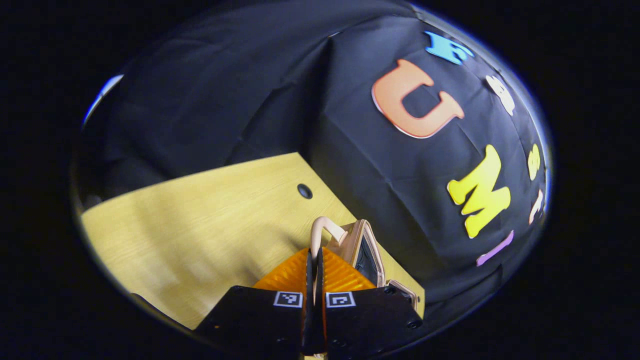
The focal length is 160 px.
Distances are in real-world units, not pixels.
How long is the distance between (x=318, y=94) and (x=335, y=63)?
147 millimetres

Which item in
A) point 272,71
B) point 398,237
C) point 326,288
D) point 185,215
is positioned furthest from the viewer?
point 398,237

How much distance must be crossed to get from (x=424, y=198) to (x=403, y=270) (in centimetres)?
38.6

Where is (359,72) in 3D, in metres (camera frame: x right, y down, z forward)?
(0.134, -0.409, 0.389)

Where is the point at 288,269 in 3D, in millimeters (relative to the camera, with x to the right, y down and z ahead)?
(-22, 72, 98)

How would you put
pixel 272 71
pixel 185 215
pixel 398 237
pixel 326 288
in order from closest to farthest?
1. pixel 326 288
2. pixel 185 215
3. pixel 272 71
4. pixel 398 237

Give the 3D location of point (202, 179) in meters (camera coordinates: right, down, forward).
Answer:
(-0.179, -0.005, 0.195)

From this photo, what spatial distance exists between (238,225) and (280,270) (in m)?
0.137

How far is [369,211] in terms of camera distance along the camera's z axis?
1.696 ft

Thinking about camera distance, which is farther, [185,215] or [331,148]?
[331,148]

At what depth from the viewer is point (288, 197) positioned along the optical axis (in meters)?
0.333

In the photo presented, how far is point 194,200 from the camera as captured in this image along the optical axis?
0.167 metres

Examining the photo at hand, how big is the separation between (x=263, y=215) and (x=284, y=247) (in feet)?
0.233

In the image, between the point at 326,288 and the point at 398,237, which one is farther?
the point at 398,237

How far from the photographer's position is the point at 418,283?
0.521 metres

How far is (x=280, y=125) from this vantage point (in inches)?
20.72

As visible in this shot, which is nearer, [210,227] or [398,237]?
[210,227]

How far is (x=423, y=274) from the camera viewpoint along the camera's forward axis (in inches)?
19.94

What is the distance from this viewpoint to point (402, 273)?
1.611 feet

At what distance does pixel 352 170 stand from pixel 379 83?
0.351m

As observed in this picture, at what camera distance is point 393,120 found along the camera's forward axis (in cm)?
41.4

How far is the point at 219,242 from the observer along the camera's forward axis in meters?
0.160

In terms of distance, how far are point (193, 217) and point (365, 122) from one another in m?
0.499
